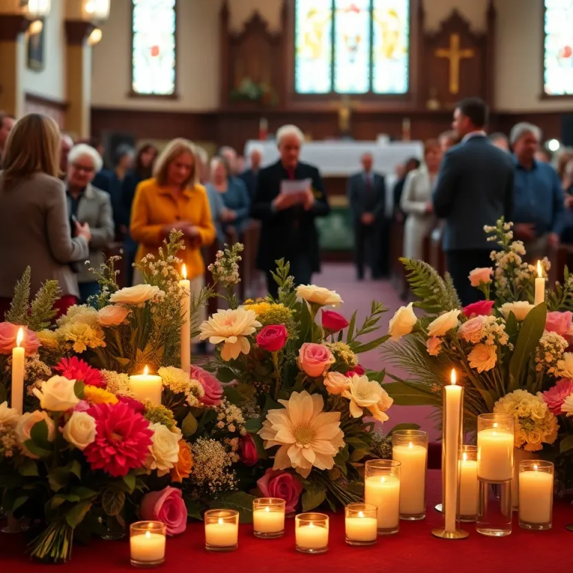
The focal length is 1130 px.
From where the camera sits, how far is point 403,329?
248 cm

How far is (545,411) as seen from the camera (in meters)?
2.40

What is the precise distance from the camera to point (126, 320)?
2465 millimetres

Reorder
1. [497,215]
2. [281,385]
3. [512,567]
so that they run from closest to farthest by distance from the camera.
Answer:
[512,567] < [281,385] < [497,215]

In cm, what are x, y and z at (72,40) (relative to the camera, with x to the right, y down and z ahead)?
(-310, -357, 1631)

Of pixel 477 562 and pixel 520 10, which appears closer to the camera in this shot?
pixel 477 562

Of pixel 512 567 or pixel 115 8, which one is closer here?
pixel 512 567

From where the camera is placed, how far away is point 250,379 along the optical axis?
8.11 ft

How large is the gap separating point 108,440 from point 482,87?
19007 mm

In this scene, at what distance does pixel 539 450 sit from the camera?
2447 millimetres

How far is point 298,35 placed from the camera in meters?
20.4

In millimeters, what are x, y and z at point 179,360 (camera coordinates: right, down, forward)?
(-234, 162, 2475)

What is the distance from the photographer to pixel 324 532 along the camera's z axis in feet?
6.79

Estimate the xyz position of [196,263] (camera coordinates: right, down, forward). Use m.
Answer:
(-0.49, -0.13, 6.18)

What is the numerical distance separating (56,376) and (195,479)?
412mm

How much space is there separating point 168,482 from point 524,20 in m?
19.1

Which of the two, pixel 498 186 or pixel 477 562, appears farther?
pixel 498 186

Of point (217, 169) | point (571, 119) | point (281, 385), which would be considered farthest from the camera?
point (571, 119)

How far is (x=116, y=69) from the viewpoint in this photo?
1984cm

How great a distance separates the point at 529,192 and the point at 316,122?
13.2 meters

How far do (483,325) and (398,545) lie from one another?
555 mm

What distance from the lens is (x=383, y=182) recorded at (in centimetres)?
1498

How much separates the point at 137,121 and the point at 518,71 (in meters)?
6.83
